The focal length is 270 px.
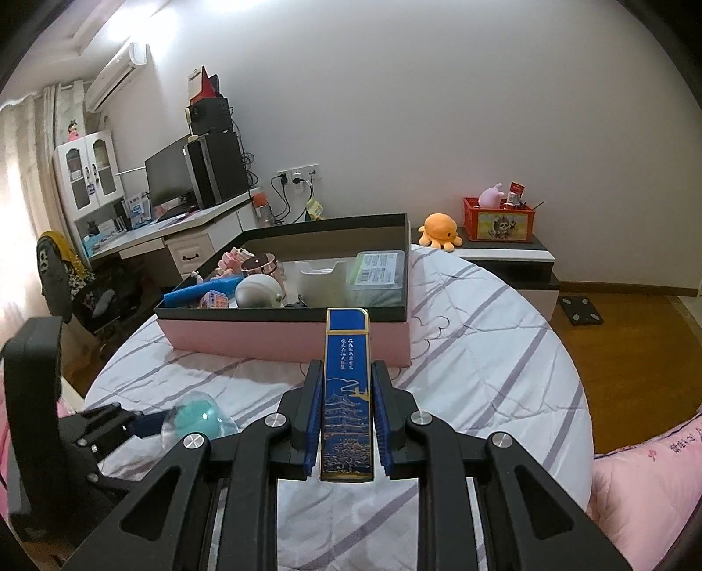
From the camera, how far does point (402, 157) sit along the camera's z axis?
116.5 centimetres

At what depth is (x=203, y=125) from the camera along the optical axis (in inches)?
38.61

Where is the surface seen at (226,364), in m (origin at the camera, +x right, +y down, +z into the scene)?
(-0.118, 0.063, 0.246)

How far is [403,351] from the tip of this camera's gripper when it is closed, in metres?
0.09

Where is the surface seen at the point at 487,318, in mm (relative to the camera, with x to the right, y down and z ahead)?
(138, 17, 236)

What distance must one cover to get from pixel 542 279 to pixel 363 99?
1164 mm

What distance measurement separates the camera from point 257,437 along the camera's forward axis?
68mm

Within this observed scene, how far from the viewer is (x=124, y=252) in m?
1.21

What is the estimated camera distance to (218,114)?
1.02 metres

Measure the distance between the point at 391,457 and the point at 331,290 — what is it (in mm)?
202

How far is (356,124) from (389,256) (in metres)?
1.14

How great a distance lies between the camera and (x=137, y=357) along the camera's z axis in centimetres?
27.1

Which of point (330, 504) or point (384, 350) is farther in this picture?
point (384, 350)

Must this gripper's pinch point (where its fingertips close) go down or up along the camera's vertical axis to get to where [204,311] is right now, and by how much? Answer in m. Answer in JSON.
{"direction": "up", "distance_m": 0.027}

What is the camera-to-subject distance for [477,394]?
0.561ft

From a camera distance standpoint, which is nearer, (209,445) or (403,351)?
(209,445)

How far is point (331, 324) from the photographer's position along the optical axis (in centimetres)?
12.1

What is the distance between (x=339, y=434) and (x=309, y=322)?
12.4 centimetres

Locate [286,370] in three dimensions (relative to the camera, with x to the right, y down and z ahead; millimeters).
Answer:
(-52, 62, 230)

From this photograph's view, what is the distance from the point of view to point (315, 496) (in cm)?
13.2

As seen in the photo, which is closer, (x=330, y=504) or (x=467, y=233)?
(x=330, y=504)

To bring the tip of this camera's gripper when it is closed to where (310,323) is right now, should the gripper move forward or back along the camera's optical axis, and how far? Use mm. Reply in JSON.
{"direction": "forward", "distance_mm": 78}

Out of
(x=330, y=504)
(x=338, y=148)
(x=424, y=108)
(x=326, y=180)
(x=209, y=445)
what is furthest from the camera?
(x=326, y=180)

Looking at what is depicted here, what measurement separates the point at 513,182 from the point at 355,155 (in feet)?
2.68

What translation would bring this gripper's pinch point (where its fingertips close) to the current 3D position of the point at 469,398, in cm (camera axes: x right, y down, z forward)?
(8.8, 3.3, 4.0)

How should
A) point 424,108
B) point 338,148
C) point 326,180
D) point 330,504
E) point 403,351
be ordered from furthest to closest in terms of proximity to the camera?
point 326,180, point 338,148, point 424,108, point 403,351, point 330,504

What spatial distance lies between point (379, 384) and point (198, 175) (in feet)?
4.52
